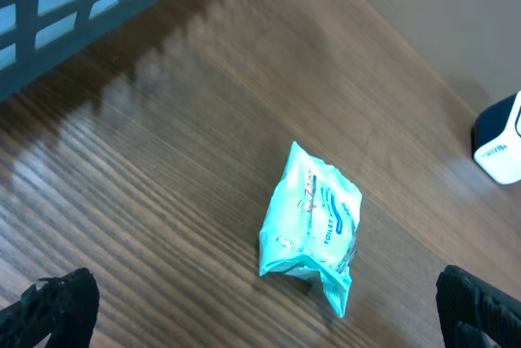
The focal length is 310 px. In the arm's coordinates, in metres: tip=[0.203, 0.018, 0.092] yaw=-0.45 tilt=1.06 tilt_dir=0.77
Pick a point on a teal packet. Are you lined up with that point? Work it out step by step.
Teal packet: pixel (307, 235)
Going straight down, the gripper lands at: (171, 313)
Error right in the image ≈ 0.074 m
Error up in the image ≈ 0.050 m
Image right, in the arm's axes = (cos(yaw), sin(yaw)) = (cos(-0.45), sin(-0.45)) = (0.900, -0.435)
Image up, in the arm's axes = (-sin(yaw), cos(yaw)) = (0.435, 0.900)
Move = error right × image right + error up × image up = 0.074 × (0.900, -0.435) + 0.050 × (0.435, 0.900) = (0.088, 0.013) m
Target = tip + move = (0.203, 0.018) + (0.088, 0.013) = (0.291, 0.031) m
Length of the move = √(0.088² + 0.013²) = 0.089 m
Lined up (within 0.02 m)? 0.089 ≥ 0.02, so no
